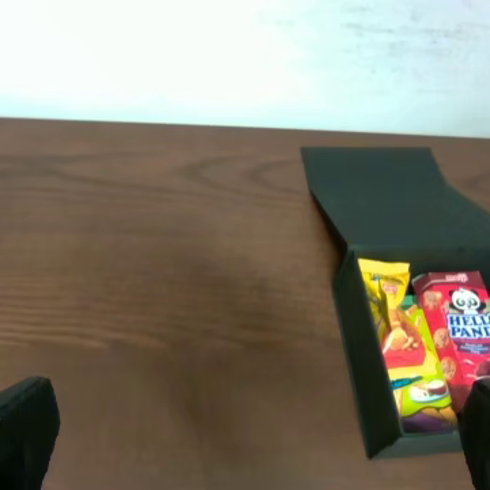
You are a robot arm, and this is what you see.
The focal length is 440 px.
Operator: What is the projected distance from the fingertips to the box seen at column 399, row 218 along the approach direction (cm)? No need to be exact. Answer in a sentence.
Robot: The approach-axis offset between the TCP and the box seen at column 399, row 218 is 40 cm.
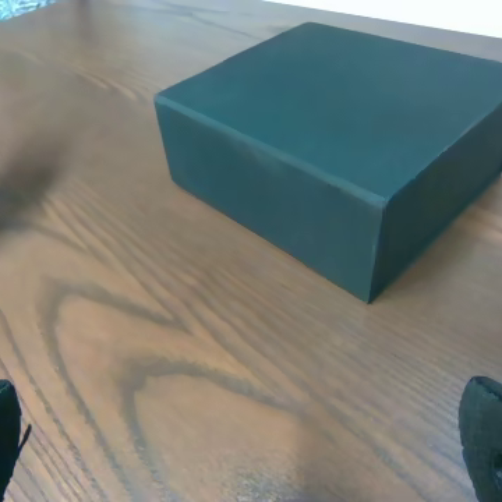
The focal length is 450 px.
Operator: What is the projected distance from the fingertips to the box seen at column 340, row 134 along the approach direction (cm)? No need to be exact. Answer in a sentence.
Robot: The approach-axis offset between the TCP and the box seen at column 340, row 134 is 21 cm.
